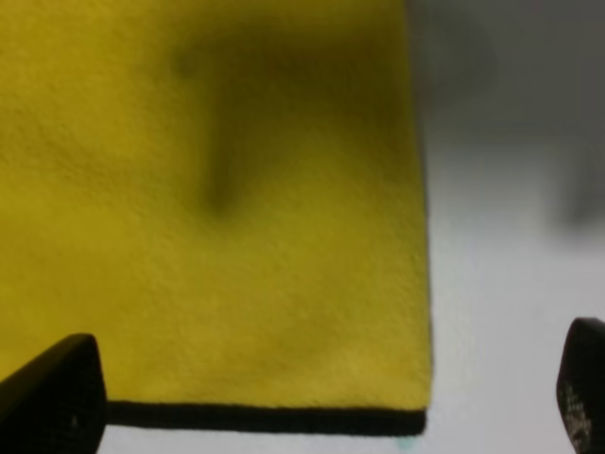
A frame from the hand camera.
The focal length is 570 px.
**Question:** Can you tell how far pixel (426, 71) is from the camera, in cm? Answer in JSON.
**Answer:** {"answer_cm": 15.0}

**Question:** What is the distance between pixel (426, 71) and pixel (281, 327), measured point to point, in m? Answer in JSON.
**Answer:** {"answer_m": 0.085}

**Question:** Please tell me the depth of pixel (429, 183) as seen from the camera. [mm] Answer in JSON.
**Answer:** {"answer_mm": 159}

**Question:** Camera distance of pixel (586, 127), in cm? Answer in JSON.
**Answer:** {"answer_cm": 14.8}

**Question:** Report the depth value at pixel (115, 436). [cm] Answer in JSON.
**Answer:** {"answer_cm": 20.3}

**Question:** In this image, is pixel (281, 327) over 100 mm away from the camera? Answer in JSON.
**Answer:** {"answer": true}

